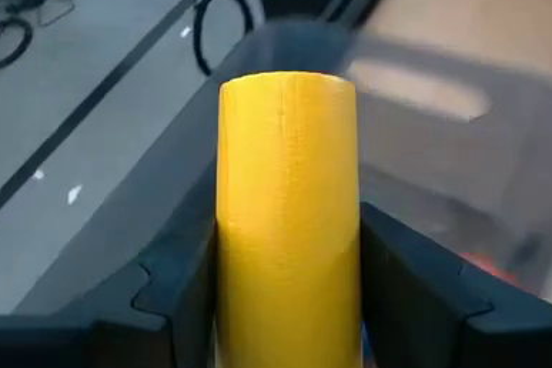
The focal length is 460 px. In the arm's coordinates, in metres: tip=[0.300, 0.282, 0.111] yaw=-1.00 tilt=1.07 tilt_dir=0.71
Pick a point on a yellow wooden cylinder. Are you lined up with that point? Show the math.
Yellow wooden cylinder: pixel (287, 230)
Going straight down, the gripper lands at: (287, 229)
Gap right in the picture ≈ 0.004 m
Gap up in the picture ≈ -0.013 m
Picture right, in the arm's axes = (cos(yaw), sin(yaw)) = (cos(-1.00), sin(-1.00)) = (0.540, -0.841)
Picture up, in the arm's axes = (-sin(yaw), cos(yaw)) = (0.841, 0.540)
Move = gap right * picture right + gap up * picture up = 0.004 * (0.540, -0.841) + (-0.013) * (0.841, 0.540) = (-0.009, -0.010) m
Goal = tip + move = (0.300, 0.282) + (-0.009, -0.010) = (0.291, 0.272) m
Distance to move = sqrt((-0.009)^2 + (-0.010)^2) = 0.013 m
Lined up (within 0.02 m)? 0.013 < 0.02, so yes
